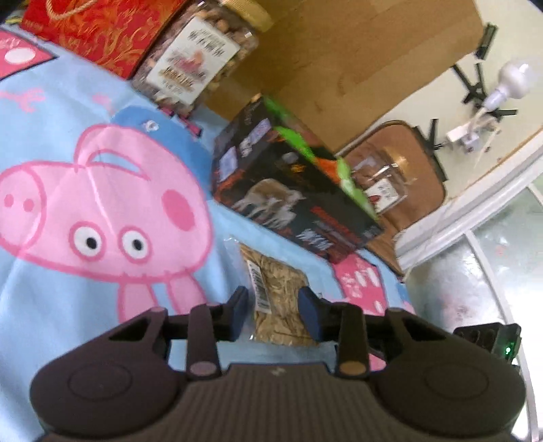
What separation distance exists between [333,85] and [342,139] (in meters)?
0.119

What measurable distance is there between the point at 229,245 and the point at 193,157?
97 millimetres

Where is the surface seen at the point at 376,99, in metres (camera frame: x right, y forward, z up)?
(0.184, 0.398, 0.248)

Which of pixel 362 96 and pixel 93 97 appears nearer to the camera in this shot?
pixel 93 97

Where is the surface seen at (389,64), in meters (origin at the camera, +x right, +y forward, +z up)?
(0.195, 0.339, 0.296)

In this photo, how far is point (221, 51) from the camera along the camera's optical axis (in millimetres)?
204

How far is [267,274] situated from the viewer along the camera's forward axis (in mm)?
176

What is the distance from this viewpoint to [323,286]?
0.902ft

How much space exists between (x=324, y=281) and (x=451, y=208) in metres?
0.598

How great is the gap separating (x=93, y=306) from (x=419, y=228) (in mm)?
790

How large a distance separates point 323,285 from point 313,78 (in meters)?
0.329

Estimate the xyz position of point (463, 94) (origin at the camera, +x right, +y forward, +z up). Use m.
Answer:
(0.403, 0.375, 0.302)

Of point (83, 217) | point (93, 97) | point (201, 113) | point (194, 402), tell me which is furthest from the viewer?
point (201, 113)

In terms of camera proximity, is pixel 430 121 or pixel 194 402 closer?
pixel 194 402

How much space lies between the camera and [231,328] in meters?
0.093

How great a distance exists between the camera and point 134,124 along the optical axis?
18.2 cm

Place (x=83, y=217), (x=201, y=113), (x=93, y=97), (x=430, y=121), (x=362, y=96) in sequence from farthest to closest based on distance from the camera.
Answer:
(x=430, y=121), (x=362, y=96), (x=201, y=113), (x=93, y=97), (x=83, y=217)

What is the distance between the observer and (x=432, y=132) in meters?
0.453

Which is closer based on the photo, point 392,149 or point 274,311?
point 274,311

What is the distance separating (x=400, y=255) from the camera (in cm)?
71.2

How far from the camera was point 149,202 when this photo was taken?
0.518 ft

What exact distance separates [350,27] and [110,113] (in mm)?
363

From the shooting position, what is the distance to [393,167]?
0.406 m
